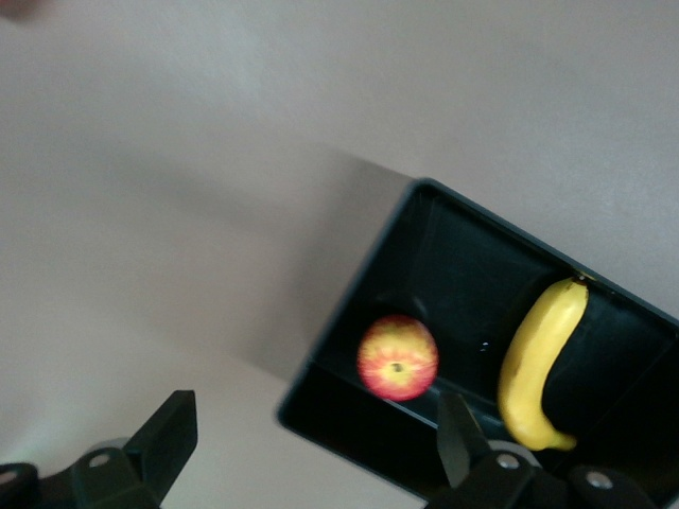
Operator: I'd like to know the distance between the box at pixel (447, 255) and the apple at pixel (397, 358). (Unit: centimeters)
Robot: 11.1cm
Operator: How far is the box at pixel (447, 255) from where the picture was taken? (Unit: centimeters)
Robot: 39.5cm
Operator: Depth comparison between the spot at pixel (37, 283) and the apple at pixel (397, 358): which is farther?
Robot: the spot at pixel (37, 283)
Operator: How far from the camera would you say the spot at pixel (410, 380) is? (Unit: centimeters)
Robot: 36.7cm
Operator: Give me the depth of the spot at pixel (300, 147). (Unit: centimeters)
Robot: 38.1cm
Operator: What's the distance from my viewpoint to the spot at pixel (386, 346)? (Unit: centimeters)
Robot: 36.2cm
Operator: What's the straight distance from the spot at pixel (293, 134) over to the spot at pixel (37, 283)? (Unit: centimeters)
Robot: 33.9cm
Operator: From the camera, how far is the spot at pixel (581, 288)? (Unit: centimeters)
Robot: 35.8cm
